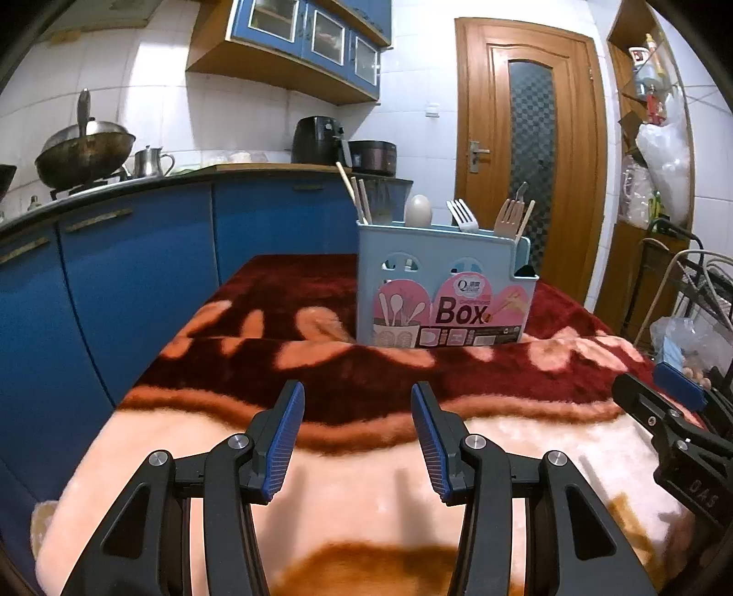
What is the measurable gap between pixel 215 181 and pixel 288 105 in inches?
39.92

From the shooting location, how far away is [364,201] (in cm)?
26.5

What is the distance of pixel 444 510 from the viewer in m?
0.115

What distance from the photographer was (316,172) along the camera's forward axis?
2.791 ft

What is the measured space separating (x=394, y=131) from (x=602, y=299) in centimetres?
148.0

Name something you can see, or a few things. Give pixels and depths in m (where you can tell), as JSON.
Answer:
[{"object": "wok", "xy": [84, 153]}, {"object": "light blue utensil box", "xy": [444, 286], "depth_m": 0.239}, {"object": "spoon", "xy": [418, 211], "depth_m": 0.270}, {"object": "air fryer", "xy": [318, 139], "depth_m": 1.071}]

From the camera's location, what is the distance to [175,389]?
185 millimetres

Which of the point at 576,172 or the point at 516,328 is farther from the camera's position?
the point at 576,172

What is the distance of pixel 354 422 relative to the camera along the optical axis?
0.174 meters

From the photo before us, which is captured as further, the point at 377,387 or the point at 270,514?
the point at 377,387

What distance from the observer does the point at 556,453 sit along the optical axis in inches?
2.33

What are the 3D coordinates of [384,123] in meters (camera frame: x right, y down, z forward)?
(0.145, -1.152, 1.427)

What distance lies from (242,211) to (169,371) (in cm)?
57.0

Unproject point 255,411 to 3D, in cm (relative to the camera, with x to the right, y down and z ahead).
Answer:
(-7.2, 6.7, 17.7)

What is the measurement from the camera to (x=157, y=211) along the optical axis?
0.452 m

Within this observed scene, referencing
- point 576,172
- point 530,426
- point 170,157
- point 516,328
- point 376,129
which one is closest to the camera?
point 530,426

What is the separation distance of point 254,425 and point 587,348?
1.107 feet

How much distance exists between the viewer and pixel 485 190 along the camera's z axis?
4.300ft
